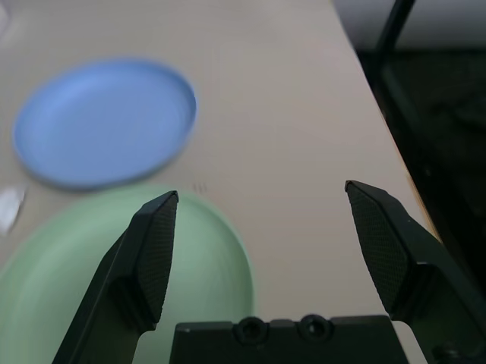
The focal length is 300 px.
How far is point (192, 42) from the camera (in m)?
0.448
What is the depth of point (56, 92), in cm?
35.1
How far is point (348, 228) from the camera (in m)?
0.282
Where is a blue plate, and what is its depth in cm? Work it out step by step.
Location: (110, 120)
Opposite edges: (16, 151), (193, 95)
Span in the image = √((193 − 16)² + (151 − 95)²) = 186 px
Real span ≈ 19.4 cm
Distance from the camera = focal length × real span ÷ span in the image = 300 × 19.4 ÷ 186 = 31.3 cm
